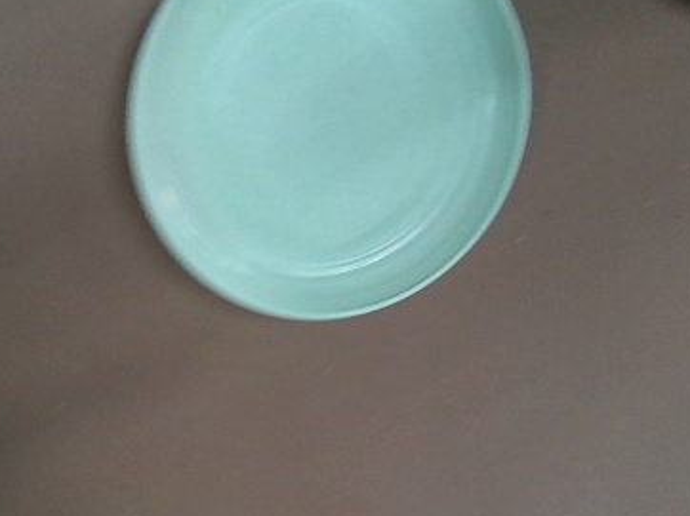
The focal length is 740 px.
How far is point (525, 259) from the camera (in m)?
0.43
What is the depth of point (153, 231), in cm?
38.1
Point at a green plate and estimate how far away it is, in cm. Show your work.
Location: (330, 88)
Edge pixels: (141, 202), (514, 15)
Apparent size = sqrt((514 - 141)**2 + (202 - 15)**2) = 417 px
True size ~ 20.5 cm
Depth = focal length * true size / apparent size = 740 * 20.5 / 417 = 36.4 cm
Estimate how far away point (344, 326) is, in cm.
42.4
